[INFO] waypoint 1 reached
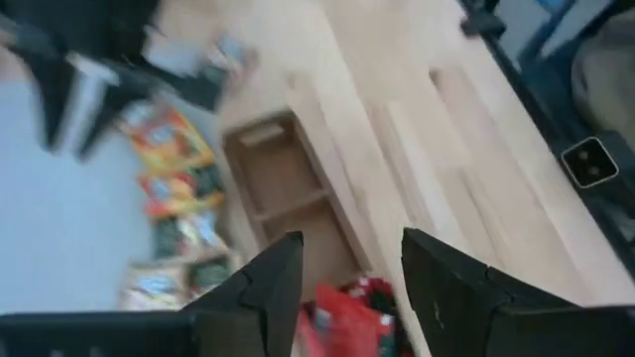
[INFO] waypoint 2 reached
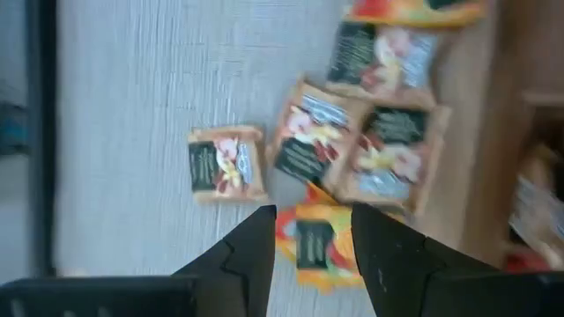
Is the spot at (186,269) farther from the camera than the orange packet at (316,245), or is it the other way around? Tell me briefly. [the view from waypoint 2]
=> Farther: the orange packet at (316,245)
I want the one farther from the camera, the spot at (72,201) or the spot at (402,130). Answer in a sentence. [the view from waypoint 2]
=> I'd go with the spot at (72,201).
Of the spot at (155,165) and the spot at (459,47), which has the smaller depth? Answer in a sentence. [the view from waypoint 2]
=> The closer one is the spot at (459,47).
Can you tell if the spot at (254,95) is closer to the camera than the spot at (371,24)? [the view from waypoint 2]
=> no
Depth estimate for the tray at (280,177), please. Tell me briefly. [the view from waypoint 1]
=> Estimated at 12.8 inches.
